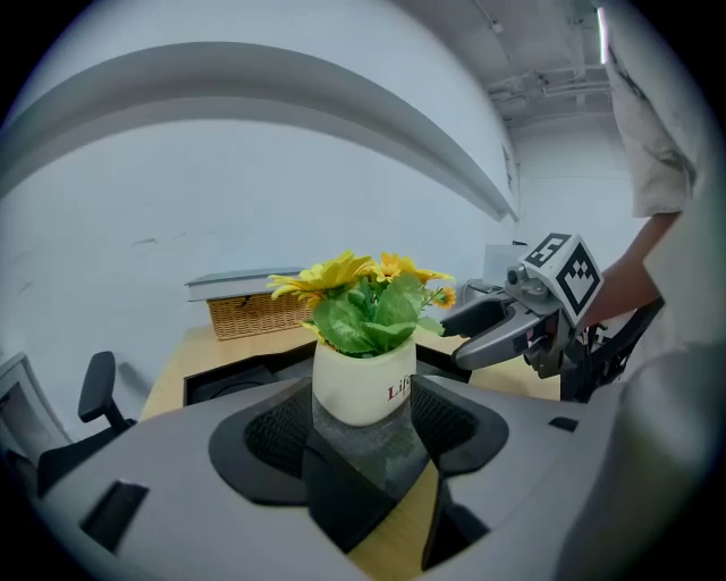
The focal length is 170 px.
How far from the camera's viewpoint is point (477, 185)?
3.513 feet

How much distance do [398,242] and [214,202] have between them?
668 mm

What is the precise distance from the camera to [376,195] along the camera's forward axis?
0.61m

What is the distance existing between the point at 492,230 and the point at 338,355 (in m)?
2.03

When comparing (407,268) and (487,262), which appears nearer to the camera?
(407,268)

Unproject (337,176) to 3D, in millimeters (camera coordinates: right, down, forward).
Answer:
(-86, -392, 510)

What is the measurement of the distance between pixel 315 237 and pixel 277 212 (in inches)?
5.43

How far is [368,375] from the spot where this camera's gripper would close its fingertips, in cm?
3.7

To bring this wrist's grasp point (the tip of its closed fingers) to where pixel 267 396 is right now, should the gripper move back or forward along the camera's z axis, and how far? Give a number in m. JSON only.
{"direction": "back", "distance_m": 0.049}

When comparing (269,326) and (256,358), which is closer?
(256,358)

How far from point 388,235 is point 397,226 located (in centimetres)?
6.8

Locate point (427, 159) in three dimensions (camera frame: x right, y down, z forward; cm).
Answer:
(33.9, -70.7, 74.3)

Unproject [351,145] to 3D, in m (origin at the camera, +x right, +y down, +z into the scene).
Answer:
(-0.043, -0.531, 0.507)

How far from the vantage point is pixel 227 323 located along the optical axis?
0.31 m

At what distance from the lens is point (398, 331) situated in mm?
139

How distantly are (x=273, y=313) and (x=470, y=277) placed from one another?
4.610ft

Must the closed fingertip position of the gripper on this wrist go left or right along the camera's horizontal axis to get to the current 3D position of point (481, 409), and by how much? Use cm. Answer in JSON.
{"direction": "right", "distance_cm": 3.5}

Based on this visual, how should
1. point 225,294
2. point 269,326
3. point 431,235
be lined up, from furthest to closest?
point 431,235, point 269,326, point 225,294

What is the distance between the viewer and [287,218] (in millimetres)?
455

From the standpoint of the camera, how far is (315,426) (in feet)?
0.47

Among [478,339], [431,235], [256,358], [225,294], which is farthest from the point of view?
[431,235]

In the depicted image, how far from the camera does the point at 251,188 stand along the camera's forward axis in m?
0.38

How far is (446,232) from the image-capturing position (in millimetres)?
937

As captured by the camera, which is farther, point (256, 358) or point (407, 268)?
point (256, 358)

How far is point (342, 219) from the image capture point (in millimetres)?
553

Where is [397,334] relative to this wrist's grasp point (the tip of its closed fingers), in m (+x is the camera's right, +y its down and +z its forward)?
(0.021, -0.018, 0.029)

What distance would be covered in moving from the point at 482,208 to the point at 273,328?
1753mm
